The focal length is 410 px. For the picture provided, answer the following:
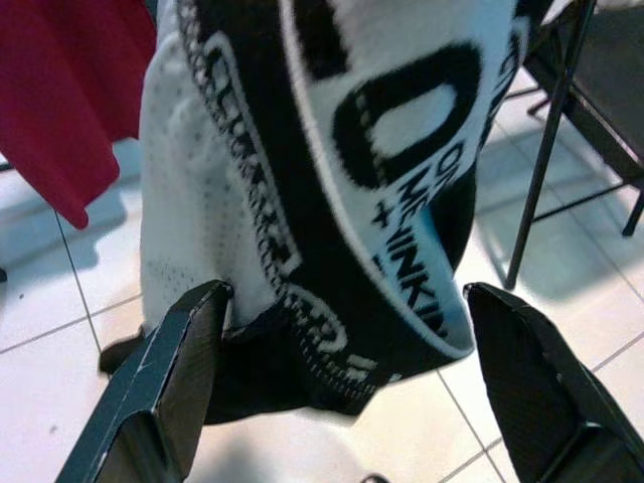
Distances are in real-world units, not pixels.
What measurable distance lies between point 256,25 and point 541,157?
79.4 centimetres

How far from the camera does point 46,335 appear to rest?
2.347 ft

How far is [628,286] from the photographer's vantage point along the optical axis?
95.0 cm

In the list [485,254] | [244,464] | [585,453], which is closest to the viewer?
[585,453]

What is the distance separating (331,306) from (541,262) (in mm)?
984

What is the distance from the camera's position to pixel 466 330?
0.354 feet

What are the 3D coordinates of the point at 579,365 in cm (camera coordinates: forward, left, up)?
(7.4, -4.7, -2.4)

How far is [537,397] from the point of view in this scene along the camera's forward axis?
76 mm

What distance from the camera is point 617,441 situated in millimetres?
63

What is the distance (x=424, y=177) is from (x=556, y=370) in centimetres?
4.4

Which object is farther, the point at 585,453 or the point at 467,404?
the point at 467,404

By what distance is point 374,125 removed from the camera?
0.070 m

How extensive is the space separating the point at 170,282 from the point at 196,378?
0.061 metres

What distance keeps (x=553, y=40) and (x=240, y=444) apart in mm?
837

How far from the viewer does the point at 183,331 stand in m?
0.080

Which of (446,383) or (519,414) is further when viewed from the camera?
(446,383)

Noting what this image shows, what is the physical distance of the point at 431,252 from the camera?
0.322 feet

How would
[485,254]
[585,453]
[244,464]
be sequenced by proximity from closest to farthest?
[585,453] → [244,464] → [485,254]

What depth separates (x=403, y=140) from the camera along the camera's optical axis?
0.074 metres

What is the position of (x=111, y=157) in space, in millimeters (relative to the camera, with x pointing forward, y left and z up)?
(745, 396, 150)

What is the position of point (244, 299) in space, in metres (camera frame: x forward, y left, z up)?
(0.111, 0.022, -0.017)

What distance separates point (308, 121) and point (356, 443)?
73.0 cm

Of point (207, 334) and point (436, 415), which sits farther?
point (436, 415)
